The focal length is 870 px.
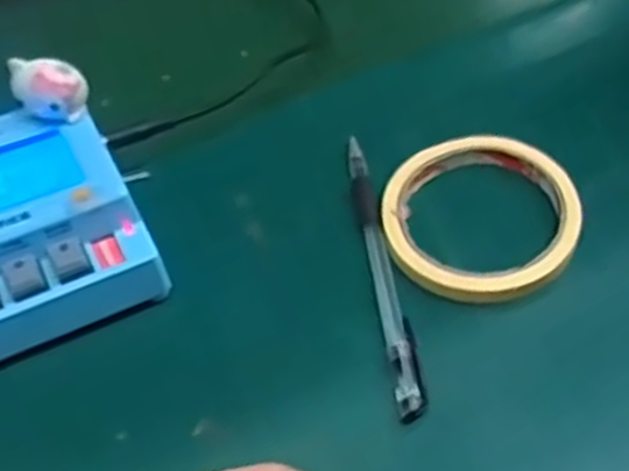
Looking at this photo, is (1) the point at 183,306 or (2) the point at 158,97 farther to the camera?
(2) the point at 158,97

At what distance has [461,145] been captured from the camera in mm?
427

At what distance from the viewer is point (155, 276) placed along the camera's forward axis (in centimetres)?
38.8

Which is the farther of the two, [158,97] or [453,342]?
[158,97]

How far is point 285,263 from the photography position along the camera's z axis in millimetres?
409

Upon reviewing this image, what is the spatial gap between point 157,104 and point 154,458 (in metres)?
0.216

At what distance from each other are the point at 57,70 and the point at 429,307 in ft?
0.612

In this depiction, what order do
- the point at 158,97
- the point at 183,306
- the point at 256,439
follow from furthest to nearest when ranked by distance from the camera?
the point at 158,97 → the point at 183,306 → the point at 256,439

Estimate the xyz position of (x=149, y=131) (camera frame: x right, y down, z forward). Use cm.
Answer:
(-7.4, -4.8, 44.3)

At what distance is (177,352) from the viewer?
38.5 centimetres

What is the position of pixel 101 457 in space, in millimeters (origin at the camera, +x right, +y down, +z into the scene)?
(-80, 88, 359)

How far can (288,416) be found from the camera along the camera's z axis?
0.364 meters

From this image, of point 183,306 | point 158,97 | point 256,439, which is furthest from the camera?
point 158,97

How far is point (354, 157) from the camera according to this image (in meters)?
0.437

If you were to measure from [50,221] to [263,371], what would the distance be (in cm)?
10.3

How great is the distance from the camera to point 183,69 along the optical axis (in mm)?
516

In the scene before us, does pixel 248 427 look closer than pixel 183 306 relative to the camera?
Yes

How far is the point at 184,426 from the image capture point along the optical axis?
365 mm

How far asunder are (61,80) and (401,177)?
15.1 centimetres

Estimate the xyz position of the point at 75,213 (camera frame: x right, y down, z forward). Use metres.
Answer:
(-0.093, -0.008, 0.381)

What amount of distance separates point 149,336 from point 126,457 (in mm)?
56

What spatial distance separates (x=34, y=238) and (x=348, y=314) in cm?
12.9

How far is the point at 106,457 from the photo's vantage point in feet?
1.178
